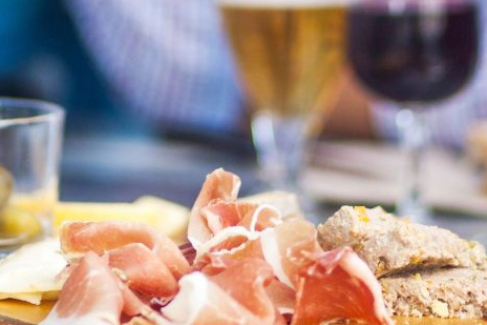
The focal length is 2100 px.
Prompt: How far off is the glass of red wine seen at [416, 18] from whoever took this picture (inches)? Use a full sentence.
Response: Along the camera's viewing axis, the glass of red wine seen at [416, 18] is 42.4 inches out.

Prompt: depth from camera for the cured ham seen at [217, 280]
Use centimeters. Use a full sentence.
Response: The cured ham seen at [217, 280] sits 79.0 centimeters from the camera.

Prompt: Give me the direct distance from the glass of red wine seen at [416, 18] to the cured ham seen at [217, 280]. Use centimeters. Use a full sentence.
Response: The glass of red wine seen at [416, 18] and the cured ham seen at [217, 280] sit about 33.1 centimeters from each other.

